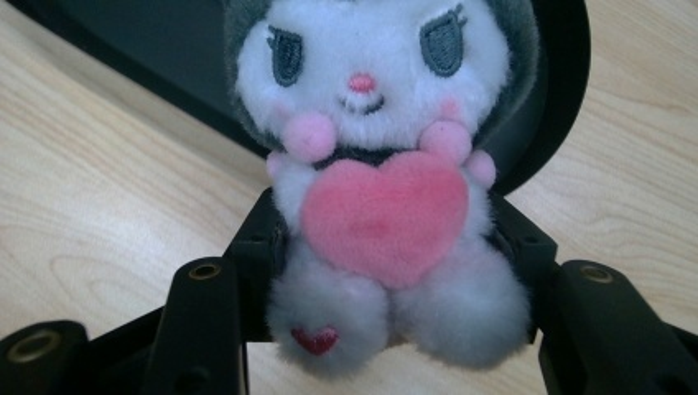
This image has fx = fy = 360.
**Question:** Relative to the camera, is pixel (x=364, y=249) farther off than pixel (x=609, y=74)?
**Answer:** nope

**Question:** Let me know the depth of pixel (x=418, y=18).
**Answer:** approx. 0.07 metres

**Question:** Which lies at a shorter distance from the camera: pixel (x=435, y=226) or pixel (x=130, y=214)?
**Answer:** pixel (x=435, y=226)

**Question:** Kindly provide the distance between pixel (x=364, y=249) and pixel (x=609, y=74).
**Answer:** approx. 0.19 metres

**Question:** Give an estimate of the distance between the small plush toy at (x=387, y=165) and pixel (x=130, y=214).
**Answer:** approx. 0.15 metres

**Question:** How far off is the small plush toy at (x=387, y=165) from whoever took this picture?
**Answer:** approx. 0.07 metres

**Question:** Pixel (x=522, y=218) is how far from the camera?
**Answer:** approx. 0.09 metres

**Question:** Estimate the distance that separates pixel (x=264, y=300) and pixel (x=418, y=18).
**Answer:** approx. 0.07 metres

